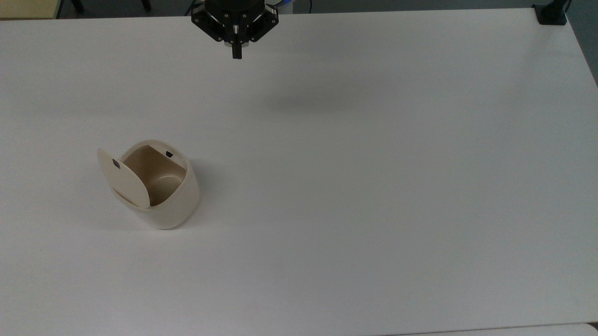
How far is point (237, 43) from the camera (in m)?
0.652
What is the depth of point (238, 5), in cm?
54.9
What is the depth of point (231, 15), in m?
0.597
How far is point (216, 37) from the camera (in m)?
0.633
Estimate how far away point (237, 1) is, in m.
0.542
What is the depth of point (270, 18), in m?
0.609
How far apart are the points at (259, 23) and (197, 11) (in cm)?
9.2
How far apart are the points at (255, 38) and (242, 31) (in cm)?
3.0
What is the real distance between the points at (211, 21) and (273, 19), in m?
0.093
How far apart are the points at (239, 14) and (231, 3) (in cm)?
5.0
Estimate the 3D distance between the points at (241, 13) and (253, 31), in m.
0.056
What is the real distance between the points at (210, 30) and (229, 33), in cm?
2.8
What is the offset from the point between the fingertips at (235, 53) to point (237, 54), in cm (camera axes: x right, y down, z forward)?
0.5, 0.5, -1.5
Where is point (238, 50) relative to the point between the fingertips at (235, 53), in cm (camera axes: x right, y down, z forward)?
0.7, 0.1, -2.4
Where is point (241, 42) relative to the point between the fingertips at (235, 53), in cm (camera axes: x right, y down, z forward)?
1.5, -0.7, -4.0
